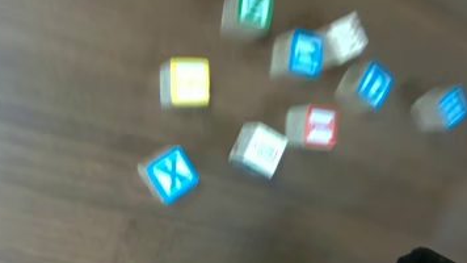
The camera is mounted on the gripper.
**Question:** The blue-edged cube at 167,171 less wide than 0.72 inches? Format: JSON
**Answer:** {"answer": false}

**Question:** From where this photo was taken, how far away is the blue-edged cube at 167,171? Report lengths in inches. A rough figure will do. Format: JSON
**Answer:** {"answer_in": 12}

